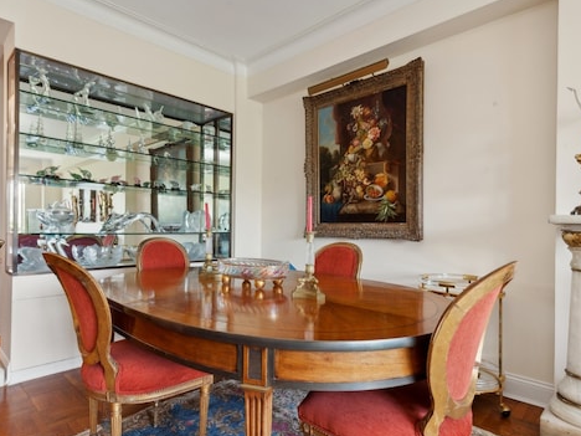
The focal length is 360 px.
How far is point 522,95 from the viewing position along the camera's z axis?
2452 millimetres

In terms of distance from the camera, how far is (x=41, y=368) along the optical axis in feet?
8.29

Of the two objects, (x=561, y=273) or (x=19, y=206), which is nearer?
(x=561, y=273)

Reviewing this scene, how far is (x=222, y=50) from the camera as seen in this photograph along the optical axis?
370 centimetres

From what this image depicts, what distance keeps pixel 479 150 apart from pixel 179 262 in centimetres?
235

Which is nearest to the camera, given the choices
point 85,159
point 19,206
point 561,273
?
point 561,273

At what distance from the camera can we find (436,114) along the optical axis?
2837 millimetres

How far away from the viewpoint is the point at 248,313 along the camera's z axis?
1.25m

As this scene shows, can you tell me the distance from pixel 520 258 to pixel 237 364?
2161mm

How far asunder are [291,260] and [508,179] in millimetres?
2125

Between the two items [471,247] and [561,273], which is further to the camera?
[471,247]

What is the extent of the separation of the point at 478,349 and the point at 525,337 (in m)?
1.57

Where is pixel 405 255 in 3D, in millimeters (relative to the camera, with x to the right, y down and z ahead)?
(939, 311, 2969)

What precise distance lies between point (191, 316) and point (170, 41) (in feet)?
10.2

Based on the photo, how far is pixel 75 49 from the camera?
2792 mm

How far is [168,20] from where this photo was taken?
313 centimetres

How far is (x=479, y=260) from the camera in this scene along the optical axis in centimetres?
258

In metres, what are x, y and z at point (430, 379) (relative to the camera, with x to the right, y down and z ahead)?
(0.39, 0.45, 0.99)

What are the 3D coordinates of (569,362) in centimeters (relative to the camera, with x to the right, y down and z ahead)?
(141, 73, 184)

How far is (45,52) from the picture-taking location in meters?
2.63

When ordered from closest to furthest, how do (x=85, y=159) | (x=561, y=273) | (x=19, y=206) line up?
(x=561, y=273), (x=19, y=206), (x=85, y=159)

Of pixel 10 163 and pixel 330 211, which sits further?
pixel 330 211

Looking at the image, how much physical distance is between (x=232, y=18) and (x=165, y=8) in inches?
21.8
